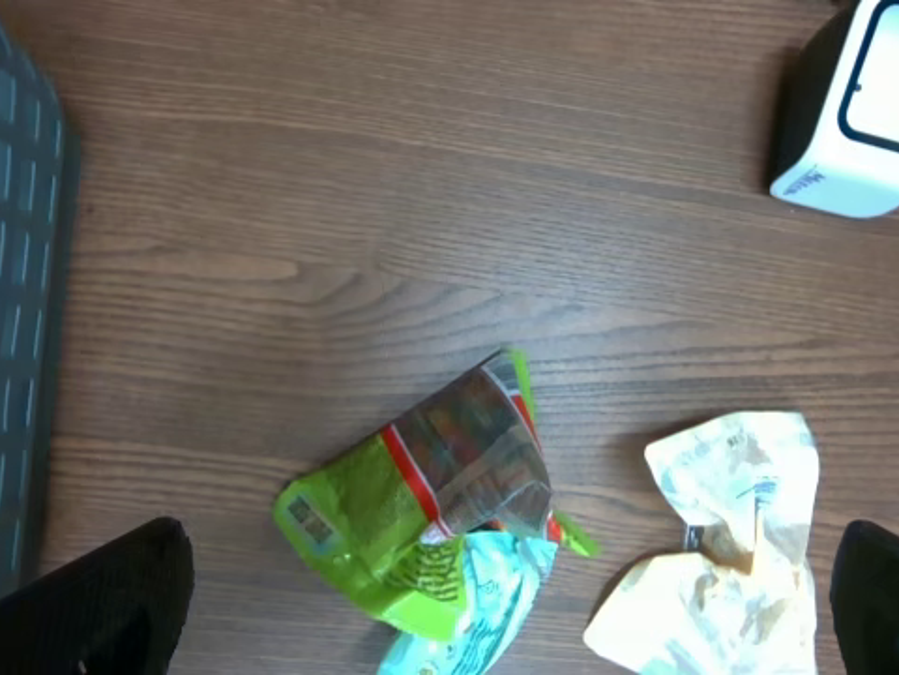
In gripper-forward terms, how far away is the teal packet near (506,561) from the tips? 0.182 meters
